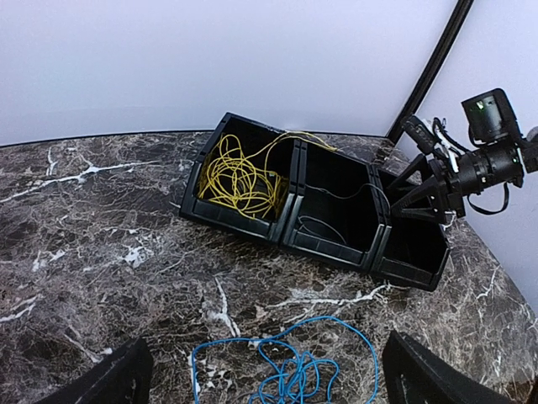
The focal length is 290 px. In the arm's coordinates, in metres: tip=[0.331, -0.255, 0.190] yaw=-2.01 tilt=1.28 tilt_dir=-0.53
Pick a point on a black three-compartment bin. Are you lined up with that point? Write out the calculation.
Black three-compartment bin: pixel (291, 231)
Spot straight below the gripper: below the picture
Error right in the picture: about 0.070 m
Error up in the picture: about 0.192 m
Picture right, in the arm's axes = (cos(yaw), sin(yaw)) = (cos(-2.01), sin(-2.01)) = (-0.425, -0.905)
Picture up, in the arm's axes = (-sin(yaw), cos(yaw)) = (0.905, -0.425)
Move = error right * picture right + error up * picture up = 0.070 * (-0.425, -0.905) + 0.192 * (0.905, -0.425) = (0.144, -0.145) m
Goal = tip + move = (0.331, -0.255) + (0.144, -0.145) = (0.475, -0.400) m
Length of the move = sqrt(0.144^2 + (-0.145)^2) = 0.204 m
Lined up (within 0.02 m)? 0.204 >= 0.02, so no
